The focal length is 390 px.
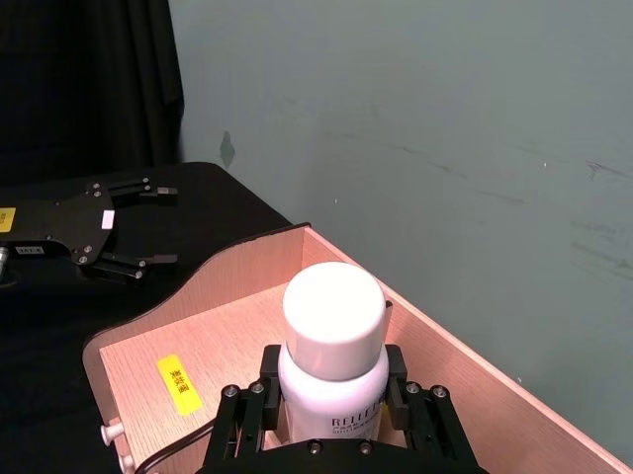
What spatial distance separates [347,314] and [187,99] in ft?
2.842

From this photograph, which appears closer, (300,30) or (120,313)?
(120,313)

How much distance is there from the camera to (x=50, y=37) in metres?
0.749

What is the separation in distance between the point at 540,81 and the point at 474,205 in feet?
0.372

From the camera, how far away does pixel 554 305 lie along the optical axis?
12.48 inches

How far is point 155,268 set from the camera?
31.4 centimetres

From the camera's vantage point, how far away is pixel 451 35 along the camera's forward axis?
0.331 m

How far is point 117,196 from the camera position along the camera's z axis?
1.120ft

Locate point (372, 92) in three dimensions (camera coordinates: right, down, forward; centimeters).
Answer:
(6.3, -15.8, 42.2)

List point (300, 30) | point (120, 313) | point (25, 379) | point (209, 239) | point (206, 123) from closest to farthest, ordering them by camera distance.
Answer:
point (25, 379) < point (120, 313) < point (300, 30) < point (209, 239) < point (206, 123)

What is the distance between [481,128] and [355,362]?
27.8 cm

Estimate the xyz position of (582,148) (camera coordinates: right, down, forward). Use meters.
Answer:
(0.190, -0.063, 0.274)

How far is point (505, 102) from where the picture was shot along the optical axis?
30.8 centimetres

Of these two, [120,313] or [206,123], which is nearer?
[120,313]

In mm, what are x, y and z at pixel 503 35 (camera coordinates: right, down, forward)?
(146, -156, 296)

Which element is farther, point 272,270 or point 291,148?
point 291,148

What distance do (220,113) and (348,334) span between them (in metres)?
0.714

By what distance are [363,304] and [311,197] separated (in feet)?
1.479

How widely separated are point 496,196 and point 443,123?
8.3 cm

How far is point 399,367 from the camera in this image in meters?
0.146

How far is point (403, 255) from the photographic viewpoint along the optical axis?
445 mm

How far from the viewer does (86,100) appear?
837 mm

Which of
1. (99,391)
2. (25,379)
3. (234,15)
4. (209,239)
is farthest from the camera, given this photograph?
(234,15)
